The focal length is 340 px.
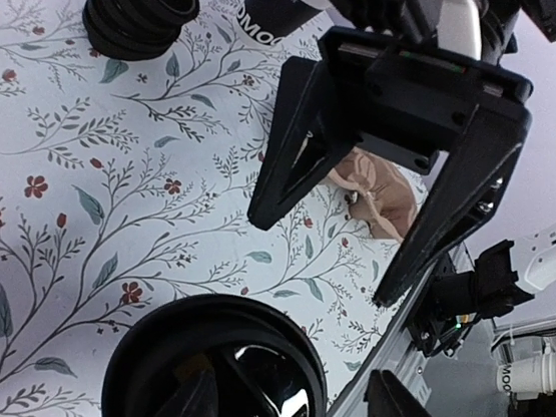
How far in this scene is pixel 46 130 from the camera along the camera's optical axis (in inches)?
7.86

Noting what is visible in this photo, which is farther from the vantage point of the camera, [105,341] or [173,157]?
[173,157]

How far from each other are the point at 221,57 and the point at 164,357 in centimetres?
31.9

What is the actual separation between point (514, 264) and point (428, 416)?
0.38m

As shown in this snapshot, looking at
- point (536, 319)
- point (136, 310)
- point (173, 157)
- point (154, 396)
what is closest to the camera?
point (154, 396)

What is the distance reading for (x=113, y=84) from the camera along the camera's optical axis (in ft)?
0.81

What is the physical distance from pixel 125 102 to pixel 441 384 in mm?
519

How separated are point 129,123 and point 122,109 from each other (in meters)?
0.01

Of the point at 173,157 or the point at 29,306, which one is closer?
the point at 29,306

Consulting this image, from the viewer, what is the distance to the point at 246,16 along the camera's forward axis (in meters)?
0.34

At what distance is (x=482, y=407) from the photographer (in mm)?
488

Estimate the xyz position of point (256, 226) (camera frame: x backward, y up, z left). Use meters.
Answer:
(-0.154, -0.008, 0.010)

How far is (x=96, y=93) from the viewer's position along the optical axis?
0.766 feet

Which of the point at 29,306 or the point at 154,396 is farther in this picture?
the point at 29,306

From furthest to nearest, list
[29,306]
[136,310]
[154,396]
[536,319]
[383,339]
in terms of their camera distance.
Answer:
1. [536,319]
2. [383,339]
3. [136,310]
4. [29,306]
5. [154,396]

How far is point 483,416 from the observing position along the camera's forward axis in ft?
1.59

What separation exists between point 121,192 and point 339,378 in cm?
25.4

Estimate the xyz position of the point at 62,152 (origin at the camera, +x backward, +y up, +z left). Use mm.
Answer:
(-204, 39, 150)

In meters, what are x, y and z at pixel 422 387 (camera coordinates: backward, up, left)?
(-0.379, -0.235, -0.188)

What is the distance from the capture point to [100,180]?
21.8 cm

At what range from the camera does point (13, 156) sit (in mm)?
180

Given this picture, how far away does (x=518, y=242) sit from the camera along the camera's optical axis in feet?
1.15
